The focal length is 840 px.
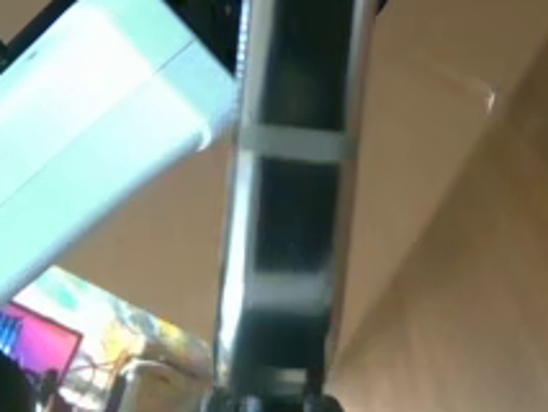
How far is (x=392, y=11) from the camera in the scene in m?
0.791

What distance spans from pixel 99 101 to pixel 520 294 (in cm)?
47.4

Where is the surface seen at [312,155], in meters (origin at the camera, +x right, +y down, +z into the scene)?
(0.004, -0.005, 0.077)

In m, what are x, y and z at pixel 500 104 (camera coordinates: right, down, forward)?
(0.224, -0.102, 0.820)

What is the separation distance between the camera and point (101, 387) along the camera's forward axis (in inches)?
82.41

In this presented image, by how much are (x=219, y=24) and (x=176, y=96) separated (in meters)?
0.026

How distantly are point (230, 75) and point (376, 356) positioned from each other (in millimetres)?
652

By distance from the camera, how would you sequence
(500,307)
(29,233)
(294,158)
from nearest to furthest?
(294,158), (29,233), (500,307)

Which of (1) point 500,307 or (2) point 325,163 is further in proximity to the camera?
(1) point 500,307

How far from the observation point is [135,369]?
2117mm

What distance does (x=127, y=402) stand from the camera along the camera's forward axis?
6.695 feet

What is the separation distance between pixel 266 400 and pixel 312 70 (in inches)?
1.25

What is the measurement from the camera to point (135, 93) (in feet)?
0.789

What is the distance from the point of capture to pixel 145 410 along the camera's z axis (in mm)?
2023

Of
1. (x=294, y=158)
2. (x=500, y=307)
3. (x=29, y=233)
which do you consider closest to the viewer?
(x=294, y=158)

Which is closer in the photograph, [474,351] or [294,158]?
[294,158]

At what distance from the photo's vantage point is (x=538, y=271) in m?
0.631

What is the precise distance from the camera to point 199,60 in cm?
23.3

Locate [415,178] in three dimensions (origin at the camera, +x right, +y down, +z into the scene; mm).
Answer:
(144, -29, 851)

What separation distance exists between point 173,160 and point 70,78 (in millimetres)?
38

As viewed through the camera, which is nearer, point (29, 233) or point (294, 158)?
point (294, 158)

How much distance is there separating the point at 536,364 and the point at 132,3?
0.445 metres

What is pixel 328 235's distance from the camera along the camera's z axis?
79 mm
